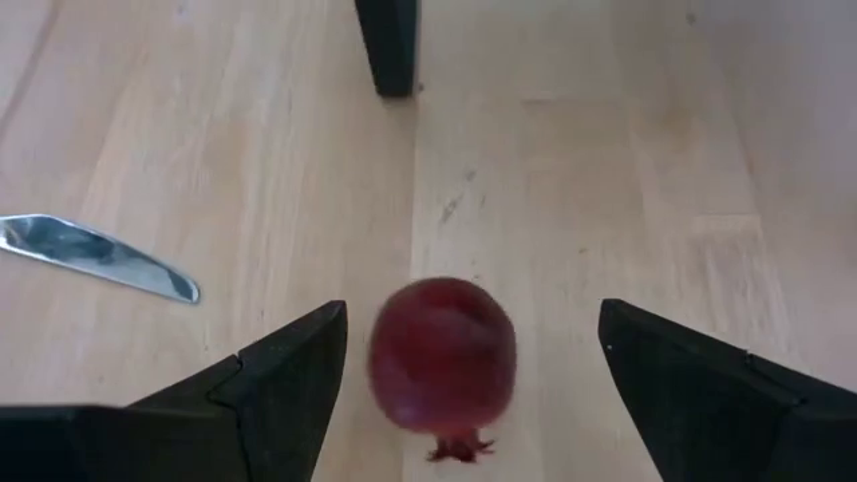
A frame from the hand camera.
the dark-red ball near x=442, y=358 from gripper fingertips (millimeters): 19
